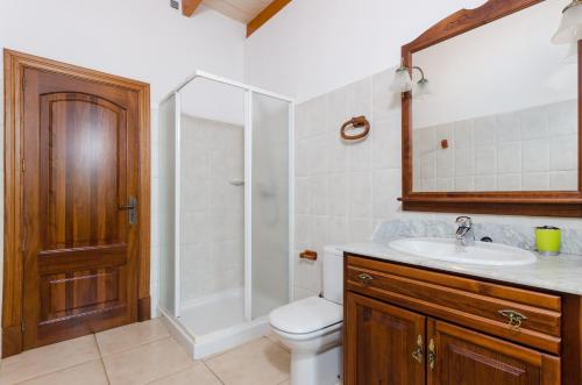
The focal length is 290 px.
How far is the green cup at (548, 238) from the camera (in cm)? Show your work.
Opposite edges: (548, 225), (548, 254)
Real size ≈ 11.2 cm
Size in the image = 254 - 225 = 29 px
Distance from the camera = focal length × real size / size in the image = 290 × 11.2 / 29 = 112.0 cm
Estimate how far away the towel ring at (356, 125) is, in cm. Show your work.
Opposite edges: (339, 129), (370, 128)
Real size ≈ 19.9 cm
Size in the image = √((370 - 339)² + (129 - 128)²) = 31 px
Distance from the camera = focal length × real size / size in the image = 290 × 19.9 / 31 = 186.2 cm
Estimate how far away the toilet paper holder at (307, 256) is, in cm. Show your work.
Opposite edges: (299, 253), (317, 256)
Real size ≈ 14.1 cm
Size in the image = √((317 - 299)² + (256 - 253)²) = 18 px
Distance from the camera = focal length × real size / size in the image = 290 × 14.1 / 18 = 227.2 cm
